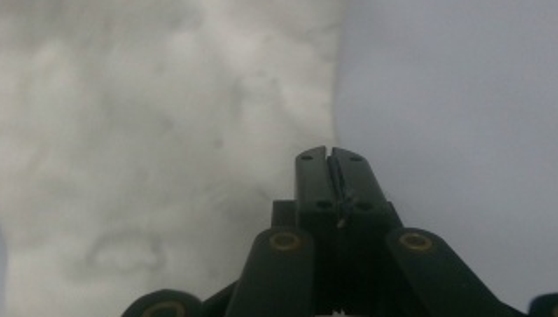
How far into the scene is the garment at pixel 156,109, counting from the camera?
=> 129 mm
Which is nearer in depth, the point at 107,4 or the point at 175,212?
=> the point at 175,212
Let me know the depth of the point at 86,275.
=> 90 mm
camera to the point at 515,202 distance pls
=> 126 mm
